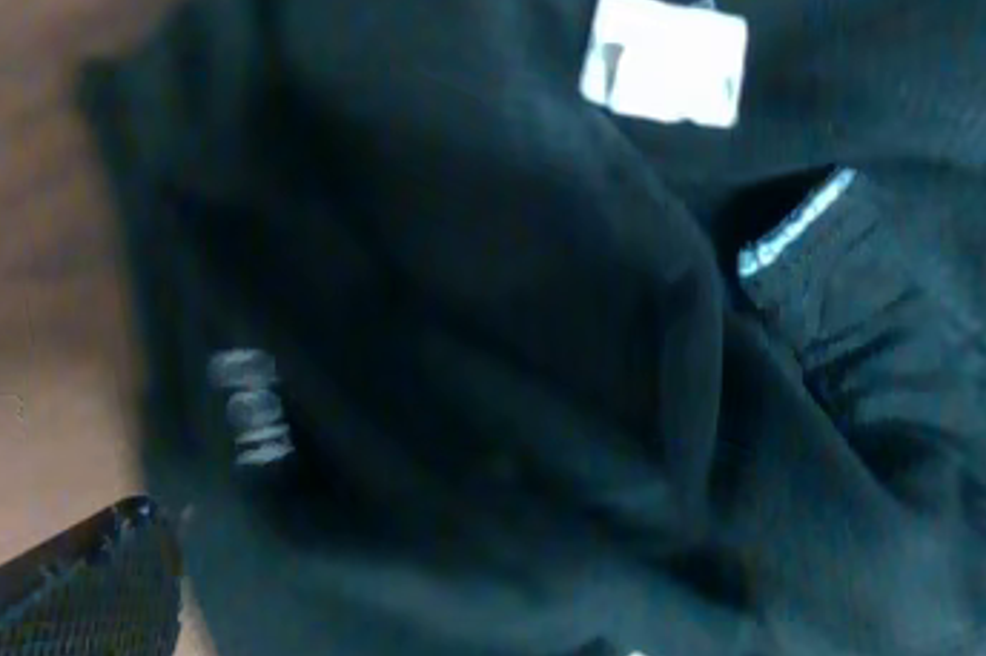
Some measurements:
In a Ken Burns effect going from the faint logo at column 245, row 402 to the small white tag at column 666, row 55, does the view drift right or left?
right
Which way in the image would the faint logo at column 245, row 402 need to slide to cover the small white tag at column 666, row 55, right or left?
right
